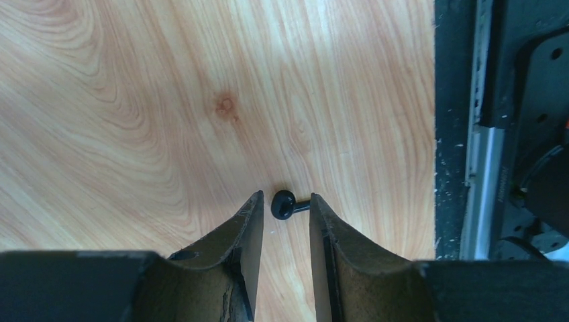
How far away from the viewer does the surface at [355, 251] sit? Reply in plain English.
It's about 78 millimeters away.

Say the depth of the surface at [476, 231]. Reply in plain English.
244 millimeters, roughly.

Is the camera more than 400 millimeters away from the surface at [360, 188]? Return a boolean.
False

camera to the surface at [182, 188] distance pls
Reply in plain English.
It's 173 millimeters away.

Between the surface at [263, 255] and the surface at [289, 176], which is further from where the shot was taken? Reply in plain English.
The surface at [263, 255], by depth.

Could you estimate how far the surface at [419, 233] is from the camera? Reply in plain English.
230 millimeters.

